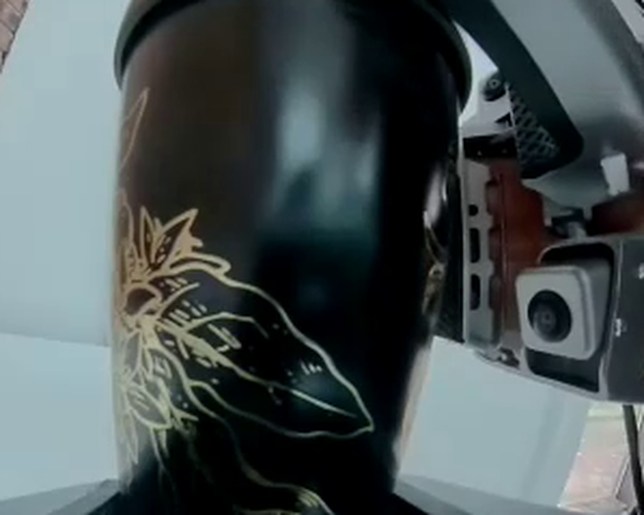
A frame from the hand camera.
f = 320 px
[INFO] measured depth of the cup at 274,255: 5.8 centimeters.
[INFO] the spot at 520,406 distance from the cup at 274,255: 68.8 centimeters.
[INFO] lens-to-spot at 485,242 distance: 13.3 centimeters.
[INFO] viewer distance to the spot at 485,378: 54.5 centimeters.
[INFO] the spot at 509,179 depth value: 12.6 centimeters.
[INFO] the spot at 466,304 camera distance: 13.6 centimeters.
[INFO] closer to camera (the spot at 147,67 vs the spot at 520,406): The spot at 147,67.
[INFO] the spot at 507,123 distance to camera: 12.9 centimeters.
